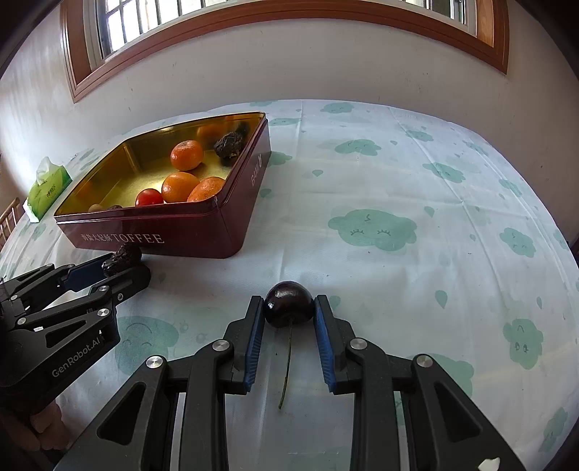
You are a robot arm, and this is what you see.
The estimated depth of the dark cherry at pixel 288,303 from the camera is 11.0 cm.
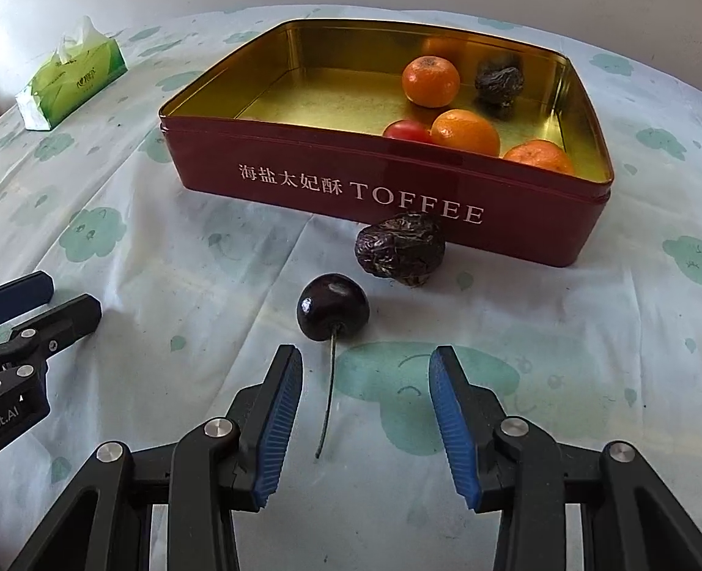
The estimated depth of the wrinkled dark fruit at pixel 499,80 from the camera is 22.6 cm.
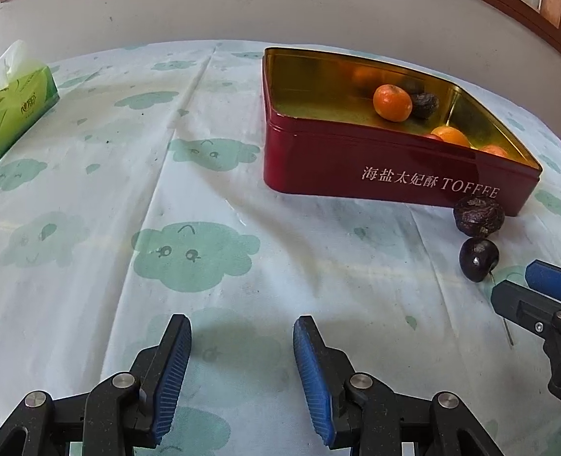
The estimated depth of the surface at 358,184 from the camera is 18.7 cm.
